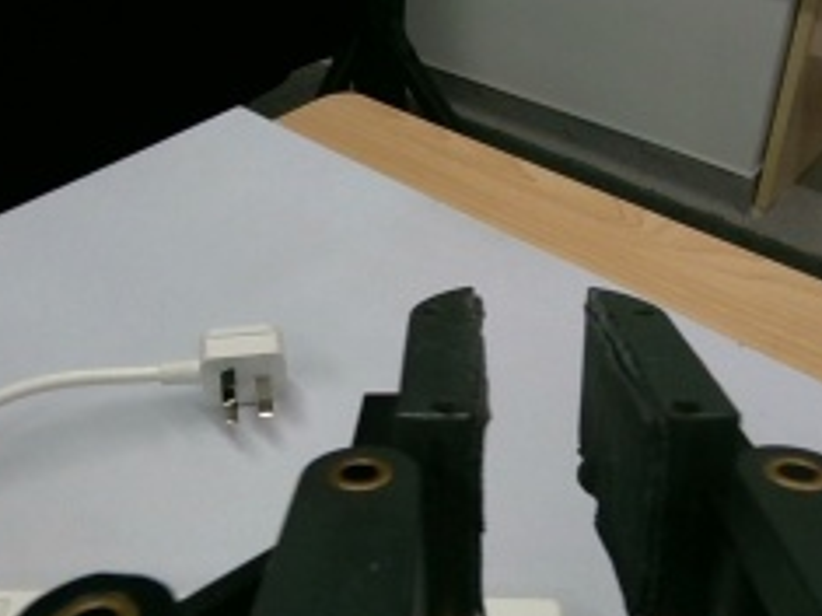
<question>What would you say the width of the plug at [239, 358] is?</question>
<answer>35 mm</answer>
